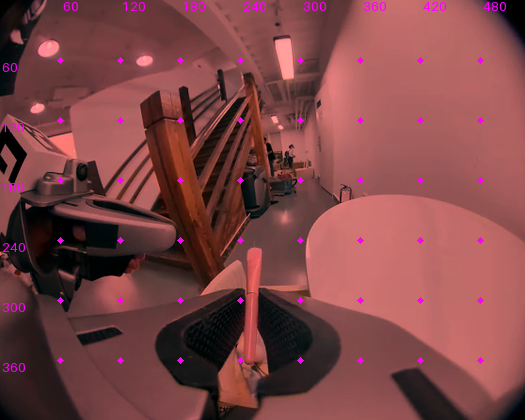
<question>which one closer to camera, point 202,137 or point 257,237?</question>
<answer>Point 202,137</answer>
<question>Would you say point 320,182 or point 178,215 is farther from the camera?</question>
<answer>Point 320,182</answer>
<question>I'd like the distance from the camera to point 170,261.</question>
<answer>Approx. 1.21 meters</answer>
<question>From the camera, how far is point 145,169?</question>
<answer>Approx. 1.70 meters</answer>
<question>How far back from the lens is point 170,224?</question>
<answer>Approx. 0.11 meters</answer>
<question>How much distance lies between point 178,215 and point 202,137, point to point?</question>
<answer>Approx. 0.59 meters</answer>
